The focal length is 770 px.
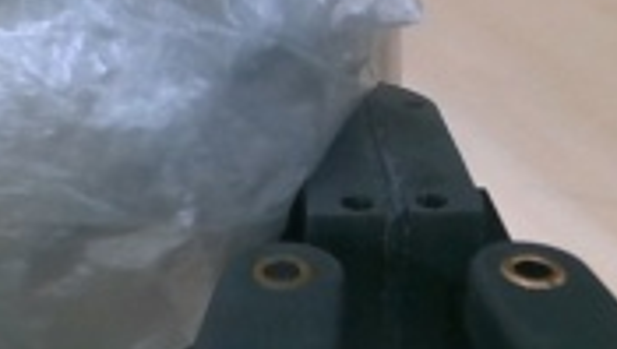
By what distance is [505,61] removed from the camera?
356 millimetres

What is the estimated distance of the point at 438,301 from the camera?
3.32 inches

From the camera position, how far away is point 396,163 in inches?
3.70

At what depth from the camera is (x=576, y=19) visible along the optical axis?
1.178 feet

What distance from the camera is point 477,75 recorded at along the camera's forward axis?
13.98 inches

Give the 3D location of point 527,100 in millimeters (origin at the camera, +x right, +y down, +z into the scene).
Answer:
(99, -34, 347)

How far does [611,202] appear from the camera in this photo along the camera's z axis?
0.323 m

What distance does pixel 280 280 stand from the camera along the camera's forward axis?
7.4 centimetres

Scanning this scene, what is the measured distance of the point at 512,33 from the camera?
0.361 meters

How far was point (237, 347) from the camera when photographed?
0.208 ft
